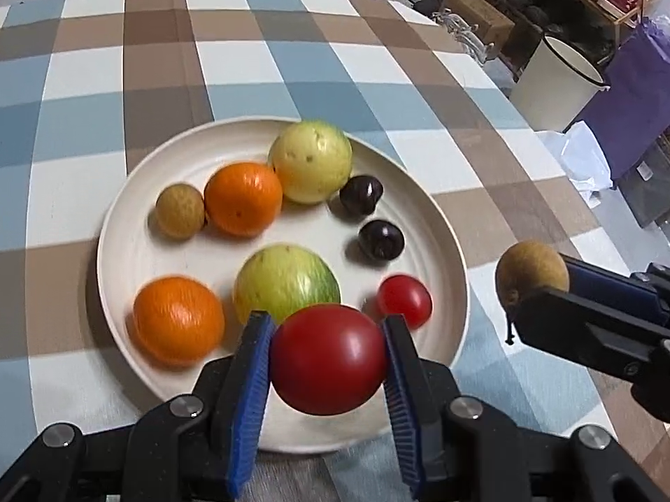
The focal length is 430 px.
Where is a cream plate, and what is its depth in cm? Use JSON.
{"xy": [143, 259], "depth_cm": 21.0}
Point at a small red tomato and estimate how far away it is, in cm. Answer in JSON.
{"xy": [403, 299], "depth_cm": 21.4}
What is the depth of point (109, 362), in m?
0.180
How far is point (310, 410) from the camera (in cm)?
11.0
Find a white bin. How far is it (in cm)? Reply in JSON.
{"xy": [556, 81], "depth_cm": 109.4}
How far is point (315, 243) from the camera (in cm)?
25.1
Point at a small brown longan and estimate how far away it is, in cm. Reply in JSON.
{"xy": [180, 210], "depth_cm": 21.1}
